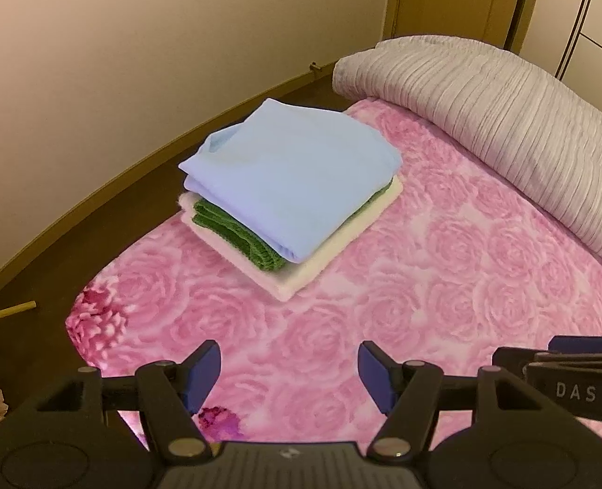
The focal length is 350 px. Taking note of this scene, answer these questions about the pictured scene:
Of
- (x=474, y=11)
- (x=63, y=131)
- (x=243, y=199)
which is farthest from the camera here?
(x=474, y=11)

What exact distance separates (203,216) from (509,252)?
54.2cm

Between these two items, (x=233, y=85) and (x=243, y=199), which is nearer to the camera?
(x=243, y=199)

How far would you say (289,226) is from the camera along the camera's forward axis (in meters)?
0.408

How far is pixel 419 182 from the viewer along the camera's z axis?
25.85 inches

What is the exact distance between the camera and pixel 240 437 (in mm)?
370

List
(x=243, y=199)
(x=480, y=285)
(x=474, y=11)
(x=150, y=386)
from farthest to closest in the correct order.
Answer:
(x=474, y=11)
(x=480, y=285)
(x=243, y=199)
(x=150, y=386)

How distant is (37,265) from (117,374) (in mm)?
1082

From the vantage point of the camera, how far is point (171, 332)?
0.435 metres

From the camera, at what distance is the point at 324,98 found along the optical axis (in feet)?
5.712

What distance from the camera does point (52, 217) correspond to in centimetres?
112.9

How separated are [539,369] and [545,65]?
2.073m

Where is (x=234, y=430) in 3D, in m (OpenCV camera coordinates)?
(-0.079, 0.222, 0.373)

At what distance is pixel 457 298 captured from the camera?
20.40 inches

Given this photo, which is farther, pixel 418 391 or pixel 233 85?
pixel 233 85

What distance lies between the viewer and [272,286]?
45.8cm

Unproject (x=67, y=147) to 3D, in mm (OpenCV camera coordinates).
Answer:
(-833, -364, 1026)

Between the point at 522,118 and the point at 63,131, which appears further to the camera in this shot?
the point at 63,131

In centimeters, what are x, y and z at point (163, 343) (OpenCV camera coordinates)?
(-18.1, 13.0, 42.5)

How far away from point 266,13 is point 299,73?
455 millimetres

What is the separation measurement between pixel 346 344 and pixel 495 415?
406 mm

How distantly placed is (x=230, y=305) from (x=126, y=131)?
1071 mm

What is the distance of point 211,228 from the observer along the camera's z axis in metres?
0.475
